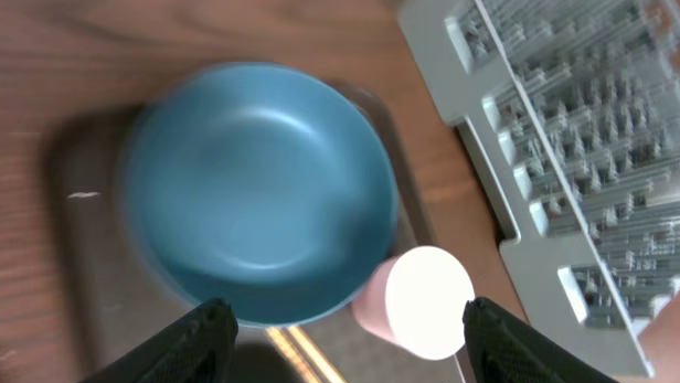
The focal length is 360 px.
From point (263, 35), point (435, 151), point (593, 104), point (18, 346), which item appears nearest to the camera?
point (18, 346)

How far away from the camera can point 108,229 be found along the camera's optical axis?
0.857 feet

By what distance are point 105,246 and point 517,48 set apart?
54.1cm

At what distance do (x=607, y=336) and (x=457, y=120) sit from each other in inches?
10.30

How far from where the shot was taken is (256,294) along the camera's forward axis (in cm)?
27.6

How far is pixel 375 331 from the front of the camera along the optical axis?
0.930ft

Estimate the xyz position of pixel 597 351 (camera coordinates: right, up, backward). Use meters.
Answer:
(0.254, -0.158, -0.345)

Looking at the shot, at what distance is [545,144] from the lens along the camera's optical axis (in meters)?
0.339

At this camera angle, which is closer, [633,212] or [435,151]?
[435,151]

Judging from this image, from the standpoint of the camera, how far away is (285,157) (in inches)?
12.96

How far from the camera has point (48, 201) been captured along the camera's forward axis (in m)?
0.253

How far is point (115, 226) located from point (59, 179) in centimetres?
5.0

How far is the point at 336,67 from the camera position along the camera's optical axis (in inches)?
15.15

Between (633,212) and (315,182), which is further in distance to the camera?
(633,212)

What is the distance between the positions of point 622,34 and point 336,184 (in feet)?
1.988

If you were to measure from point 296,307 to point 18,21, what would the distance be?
11.87 inches

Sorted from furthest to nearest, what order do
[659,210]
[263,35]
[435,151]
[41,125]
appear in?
[659,210], [435,151], [263,35], [41,125]

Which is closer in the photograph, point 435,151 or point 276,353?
point 276,353

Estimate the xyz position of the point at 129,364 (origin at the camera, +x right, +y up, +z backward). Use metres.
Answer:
(-0.036, -0.030, -0.061)

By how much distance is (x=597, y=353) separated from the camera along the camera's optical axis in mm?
346

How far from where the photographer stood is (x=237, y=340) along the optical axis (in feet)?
0.904

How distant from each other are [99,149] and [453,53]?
0.349m

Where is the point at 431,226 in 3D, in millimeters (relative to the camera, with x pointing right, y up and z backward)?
(97, -38, -380)
